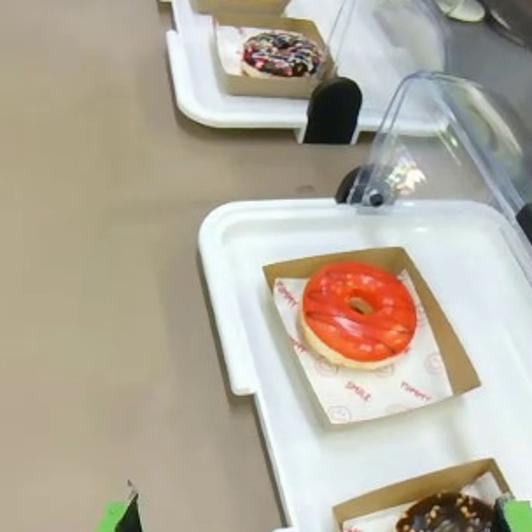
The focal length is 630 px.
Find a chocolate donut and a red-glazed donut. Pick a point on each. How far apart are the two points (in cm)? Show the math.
Chocolate donut: pixel (445, 522), depth ≈ 39.2 cm
Red-glazed donut: pixel (359, 308), depth ≈ 47.9 cm
Gap across the image ≈ 15.0 cm
Depth gap = 47.9 − 39.2 = 8.7 cm
Distance = √(gap across the image² + depth gap²) = √(15.0² + 8.7²) = 17.3 cm
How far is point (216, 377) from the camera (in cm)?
45.9
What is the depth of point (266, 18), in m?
0.74
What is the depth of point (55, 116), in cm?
58.5
